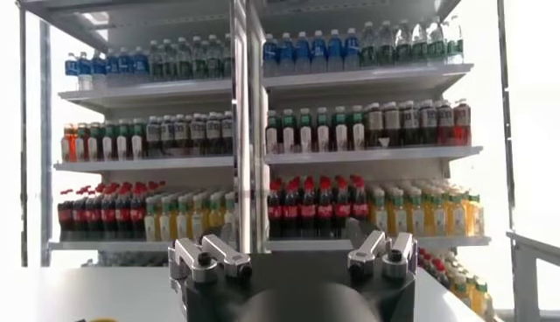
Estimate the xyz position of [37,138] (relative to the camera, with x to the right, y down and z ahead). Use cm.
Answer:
(-177.2, -18.7, 207.3)

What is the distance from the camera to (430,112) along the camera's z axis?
46.96 inches

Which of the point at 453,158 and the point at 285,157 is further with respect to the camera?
the point at 453,158

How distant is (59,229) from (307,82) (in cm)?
133.4

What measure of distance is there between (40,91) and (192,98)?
146.9 centimetres

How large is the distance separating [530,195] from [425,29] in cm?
79.1

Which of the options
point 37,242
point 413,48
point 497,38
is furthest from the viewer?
point 37,242

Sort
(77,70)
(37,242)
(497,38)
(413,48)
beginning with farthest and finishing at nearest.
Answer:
(37,242), (77,70), (413,48), (497,38)

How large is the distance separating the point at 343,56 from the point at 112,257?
1.500m

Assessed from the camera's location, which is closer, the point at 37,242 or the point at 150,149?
the point at 150,149

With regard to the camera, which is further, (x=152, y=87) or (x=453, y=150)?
(x=152, y=87)

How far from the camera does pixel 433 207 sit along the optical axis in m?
1.147

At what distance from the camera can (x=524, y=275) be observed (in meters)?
0.945

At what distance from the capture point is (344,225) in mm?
1198

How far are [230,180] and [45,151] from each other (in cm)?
148.8

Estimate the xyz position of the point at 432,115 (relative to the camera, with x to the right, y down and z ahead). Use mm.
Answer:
(617, -201, 1193)

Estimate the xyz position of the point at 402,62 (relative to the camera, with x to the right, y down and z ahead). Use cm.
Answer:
(52.1, -44.6, 126.5)

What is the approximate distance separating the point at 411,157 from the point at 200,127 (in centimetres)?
91.5

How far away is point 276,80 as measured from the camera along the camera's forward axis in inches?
48.89

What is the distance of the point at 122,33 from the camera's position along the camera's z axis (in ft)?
5.703

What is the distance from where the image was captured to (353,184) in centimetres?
125.8

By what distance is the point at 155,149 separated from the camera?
134.4 centimetres

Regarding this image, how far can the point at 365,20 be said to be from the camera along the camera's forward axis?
1569 millimetres
